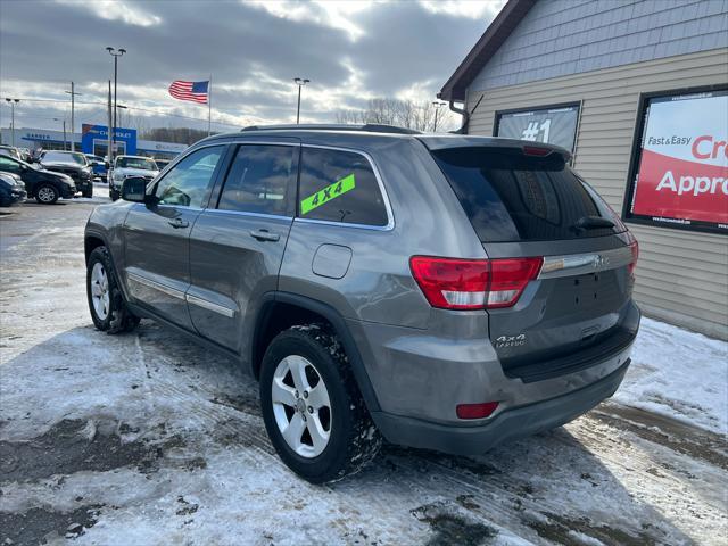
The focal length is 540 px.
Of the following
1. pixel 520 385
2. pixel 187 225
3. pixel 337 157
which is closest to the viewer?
pixel 520 385

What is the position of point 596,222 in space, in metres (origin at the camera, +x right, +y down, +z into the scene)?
(1.21, -0.26, 2.81)

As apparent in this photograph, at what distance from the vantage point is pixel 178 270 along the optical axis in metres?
3.87

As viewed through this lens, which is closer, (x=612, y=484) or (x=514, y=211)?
(x=514, y=211)

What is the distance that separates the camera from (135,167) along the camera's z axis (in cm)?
2189

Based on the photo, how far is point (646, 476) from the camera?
10.5ft

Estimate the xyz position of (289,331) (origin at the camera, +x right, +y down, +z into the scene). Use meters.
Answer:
(-0.39, 0.31, 2.84)

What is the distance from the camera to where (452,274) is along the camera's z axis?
89.0 inches

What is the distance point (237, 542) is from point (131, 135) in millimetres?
70704

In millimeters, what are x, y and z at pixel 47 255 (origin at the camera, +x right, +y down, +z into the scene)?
(-5218, -290, 8922)

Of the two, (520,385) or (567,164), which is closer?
(520,385)

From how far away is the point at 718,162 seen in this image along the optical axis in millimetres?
6527

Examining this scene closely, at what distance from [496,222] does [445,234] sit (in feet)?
0.85

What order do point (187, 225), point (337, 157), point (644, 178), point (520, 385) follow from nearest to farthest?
point (520, 385), point (337, 157), point (187, 225), point (644, 178)

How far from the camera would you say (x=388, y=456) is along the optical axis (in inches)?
126

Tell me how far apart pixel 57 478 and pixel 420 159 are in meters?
2.46

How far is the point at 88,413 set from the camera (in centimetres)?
348

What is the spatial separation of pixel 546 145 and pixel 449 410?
1.58 metres

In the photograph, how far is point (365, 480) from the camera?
9.64 ft

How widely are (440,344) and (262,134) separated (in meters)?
1.97

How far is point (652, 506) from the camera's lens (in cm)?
289

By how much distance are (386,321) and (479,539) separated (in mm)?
1094

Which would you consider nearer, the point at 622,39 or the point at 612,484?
the point at 612,484
